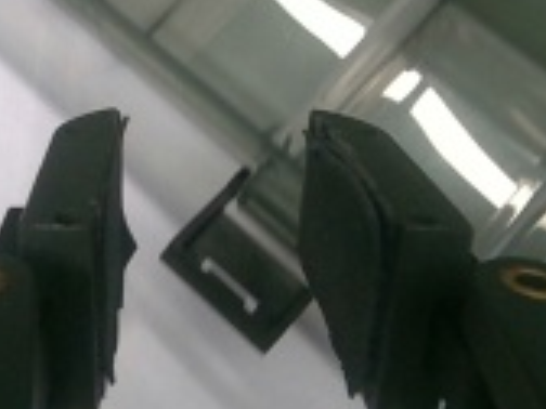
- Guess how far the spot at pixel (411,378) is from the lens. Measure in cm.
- 7.9 centimeters
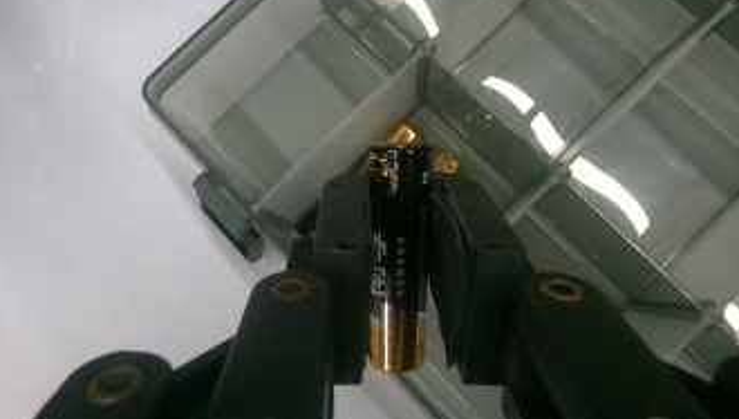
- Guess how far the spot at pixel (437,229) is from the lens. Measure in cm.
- 9.2 centimeters
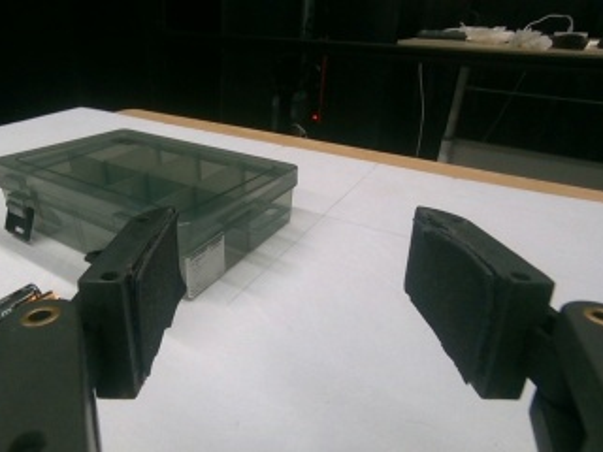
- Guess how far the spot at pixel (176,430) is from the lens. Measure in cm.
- 16.6 centimeters
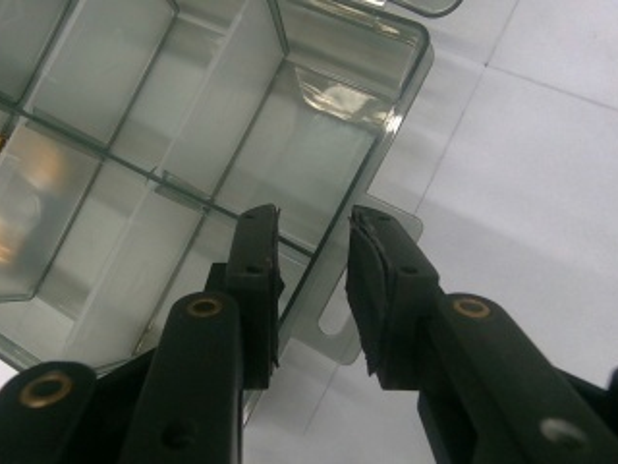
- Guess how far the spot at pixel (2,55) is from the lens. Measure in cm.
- 15.1 centimeters
